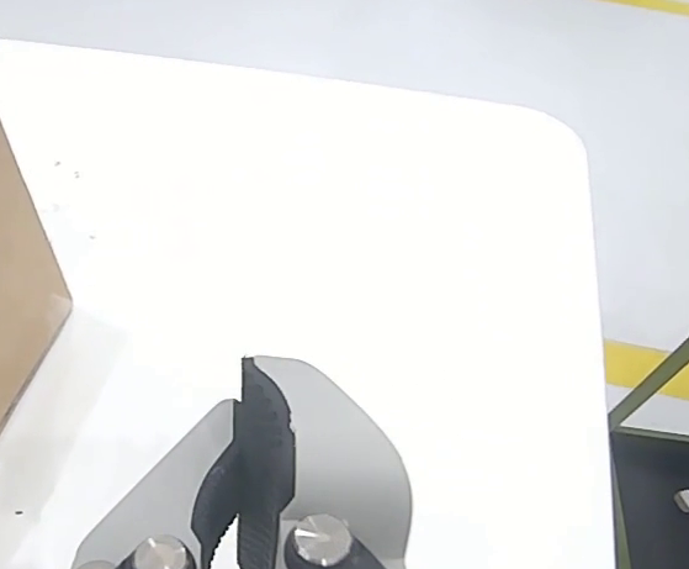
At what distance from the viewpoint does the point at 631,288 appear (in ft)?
4.26

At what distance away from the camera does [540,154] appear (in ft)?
1.57

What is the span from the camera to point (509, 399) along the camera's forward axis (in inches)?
13.22

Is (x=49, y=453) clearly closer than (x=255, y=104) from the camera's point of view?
Yes

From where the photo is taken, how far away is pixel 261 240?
392mm

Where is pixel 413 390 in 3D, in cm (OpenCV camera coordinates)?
(3.5, 5.8, 33.2)

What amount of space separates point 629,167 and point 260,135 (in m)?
1.32

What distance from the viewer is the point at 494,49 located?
181.7cm

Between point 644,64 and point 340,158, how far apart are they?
171.1 cm

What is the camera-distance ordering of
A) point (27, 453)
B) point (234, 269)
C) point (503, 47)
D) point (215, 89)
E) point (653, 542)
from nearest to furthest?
point (27, 453) → point (234, 269) → point (215, 89) → point (653, 542) → point (503, 47)

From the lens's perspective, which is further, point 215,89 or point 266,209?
point 215,89

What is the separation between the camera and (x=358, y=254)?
39.2cm

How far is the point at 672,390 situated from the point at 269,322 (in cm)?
105.6

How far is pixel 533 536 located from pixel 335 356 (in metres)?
0.14

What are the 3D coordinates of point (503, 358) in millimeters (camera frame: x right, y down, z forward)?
(88, 42, 353)

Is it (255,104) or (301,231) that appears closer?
(301,231)

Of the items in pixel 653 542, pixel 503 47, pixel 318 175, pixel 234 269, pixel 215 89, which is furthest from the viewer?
pixel 503 47

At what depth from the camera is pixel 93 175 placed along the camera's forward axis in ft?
1.37

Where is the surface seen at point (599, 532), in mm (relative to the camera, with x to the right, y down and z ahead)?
(125, 121, 292)

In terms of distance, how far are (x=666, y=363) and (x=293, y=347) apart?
63.1cm

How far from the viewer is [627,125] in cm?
166.6

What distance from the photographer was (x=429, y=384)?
0.34 meters

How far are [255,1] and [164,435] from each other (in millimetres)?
1805
